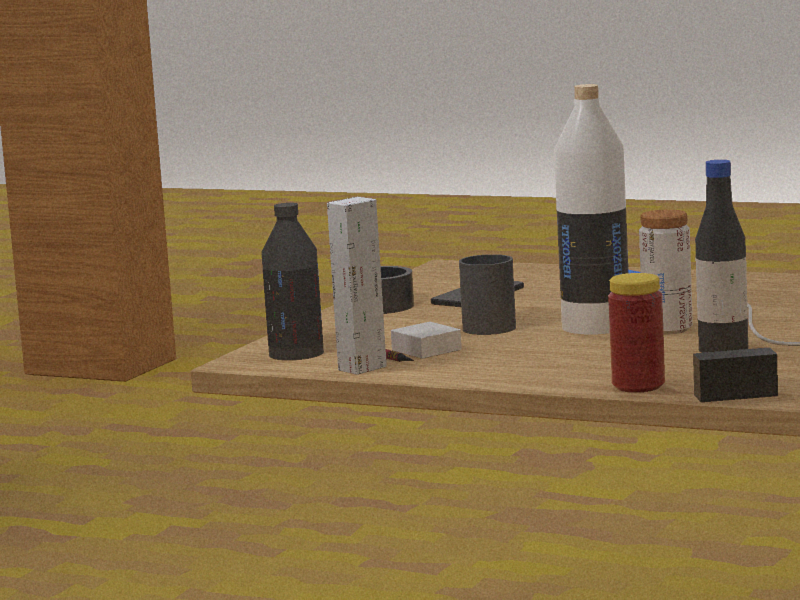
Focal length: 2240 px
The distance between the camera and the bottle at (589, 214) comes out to 2.80 m.
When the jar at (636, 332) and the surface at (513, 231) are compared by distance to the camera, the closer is the jar at (636, 332).
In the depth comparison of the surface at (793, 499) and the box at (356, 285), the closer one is the box at (356, 285).
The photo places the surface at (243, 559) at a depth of 4.19 m.
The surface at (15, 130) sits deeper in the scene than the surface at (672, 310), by 2.79 m.
